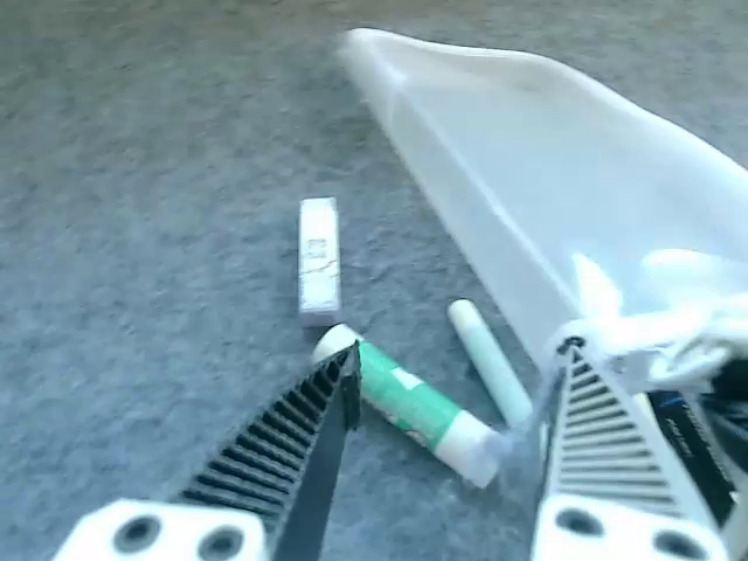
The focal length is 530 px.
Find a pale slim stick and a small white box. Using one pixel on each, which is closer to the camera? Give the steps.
Pale slim stick: pixel (491, 364), depth ≈ 22.0 cm
Small white box: pixel (318, 258), depth ≈ 24.3 cm
Compare the depths: 22.0 < 24.3
Closer: pale slim stick
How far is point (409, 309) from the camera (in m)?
0.24
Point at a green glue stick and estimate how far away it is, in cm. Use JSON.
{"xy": [409, 403], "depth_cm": 20.5}
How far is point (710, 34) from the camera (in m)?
0.39
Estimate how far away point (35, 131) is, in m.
0.30
